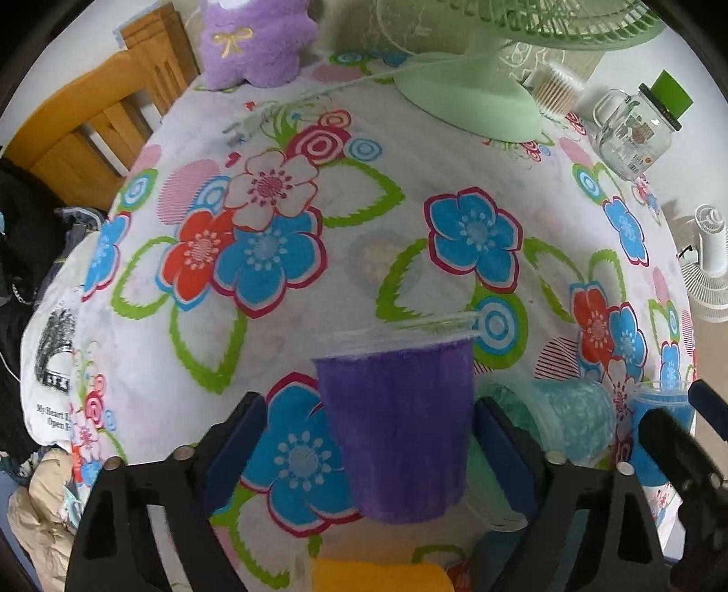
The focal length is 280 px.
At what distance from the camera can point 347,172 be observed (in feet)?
0.623

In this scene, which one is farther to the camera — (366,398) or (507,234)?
(507,234)

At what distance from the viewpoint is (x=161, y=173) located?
0.620ft

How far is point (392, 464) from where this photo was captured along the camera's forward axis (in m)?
0.085

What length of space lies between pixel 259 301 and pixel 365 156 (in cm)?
13.2

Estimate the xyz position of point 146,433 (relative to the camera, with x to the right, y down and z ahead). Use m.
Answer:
(-0.143, 0.086, 0.125)

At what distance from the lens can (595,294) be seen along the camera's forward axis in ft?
0.565

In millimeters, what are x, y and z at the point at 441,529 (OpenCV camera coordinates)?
(46, 137, 119)

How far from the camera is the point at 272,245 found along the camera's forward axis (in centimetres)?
16.9

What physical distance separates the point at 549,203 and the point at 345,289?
19.1 centimetres

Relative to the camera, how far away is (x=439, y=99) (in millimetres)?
213

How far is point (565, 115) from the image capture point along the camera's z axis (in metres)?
0.247

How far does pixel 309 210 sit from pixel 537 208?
17.9cm

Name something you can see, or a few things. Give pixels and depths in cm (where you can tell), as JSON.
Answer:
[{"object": "wooden chair", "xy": [68, 161]}, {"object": "purple cup", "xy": [400, 429], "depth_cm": 8.3}]

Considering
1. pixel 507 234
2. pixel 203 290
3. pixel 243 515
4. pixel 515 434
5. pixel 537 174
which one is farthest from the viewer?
pixel 537 174

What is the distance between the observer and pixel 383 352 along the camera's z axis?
8.6 cm

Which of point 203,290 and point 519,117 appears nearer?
point 203,290

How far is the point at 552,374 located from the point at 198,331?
0.228 metres
